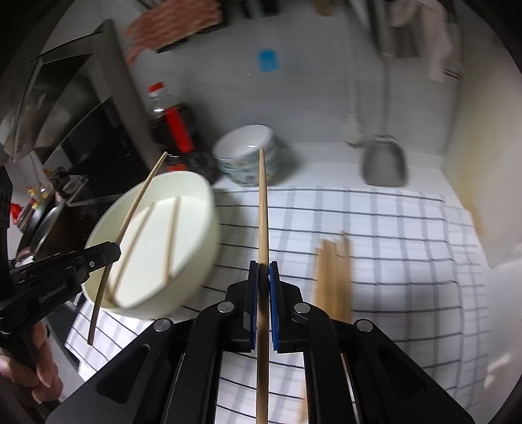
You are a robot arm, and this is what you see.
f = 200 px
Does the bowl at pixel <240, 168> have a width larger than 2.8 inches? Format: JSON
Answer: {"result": true}
